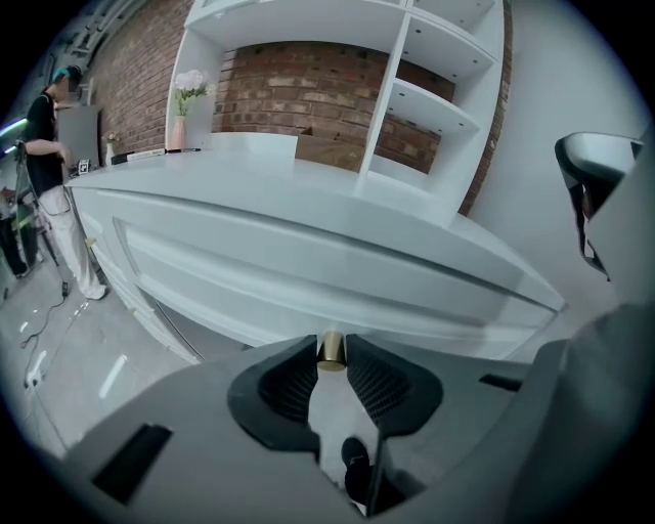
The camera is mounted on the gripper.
Input: Along the viewing direction, how far away is the surface at 315,139?
Output: 0.363m
Input: Range to the surface at 336,310?
Output: 0.103m
Input: How far is the surface at 316,129 from where the picture was taken?
Output: 0.433m
Input: Tell me the distance from the viewpoint to the surface at 433,170.
Output: 0.466m
Input: What's the as-the-crow-flies distance from the surface at 433,170 to the surface at 234,139?
Output: 0.810m
Input: What's the distance to the surface at 234,139 from the camera position?
Output: 0.496m
Input: Please report the distance between the lens and the surface at 296,120.
Output: 0.508m
